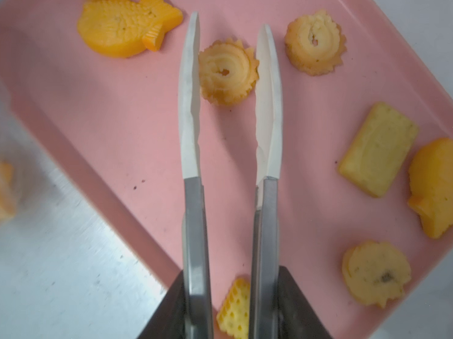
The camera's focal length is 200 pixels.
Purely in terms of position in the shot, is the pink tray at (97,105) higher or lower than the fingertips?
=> higher
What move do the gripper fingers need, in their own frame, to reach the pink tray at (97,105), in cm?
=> 8.9 to the left, then 5.8 up, then 8.1 forward
